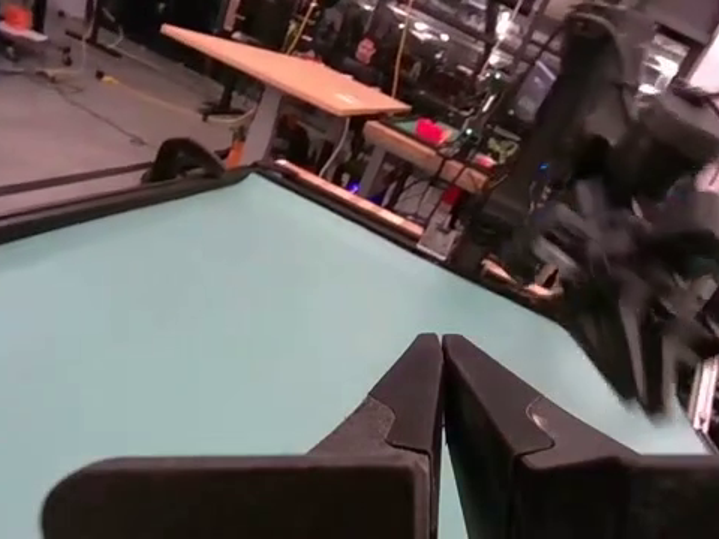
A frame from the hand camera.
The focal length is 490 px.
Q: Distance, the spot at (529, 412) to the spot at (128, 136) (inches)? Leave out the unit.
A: 142.7
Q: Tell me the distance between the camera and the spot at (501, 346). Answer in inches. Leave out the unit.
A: 23.7
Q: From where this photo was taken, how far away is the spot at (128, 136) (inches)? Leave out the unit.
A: 127.6
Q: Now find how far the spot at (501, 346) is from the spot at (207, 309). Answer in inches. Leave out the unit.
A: 14.0
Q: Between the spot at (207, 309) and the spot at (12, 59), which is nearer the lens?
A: spot at (207, 309)
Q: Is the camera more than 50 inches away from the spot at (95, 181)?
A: Yes
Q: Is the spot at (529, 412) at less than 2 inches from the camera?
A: No
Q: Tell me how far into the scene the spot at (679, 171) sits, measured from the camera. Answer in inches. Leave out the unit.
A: 13.1
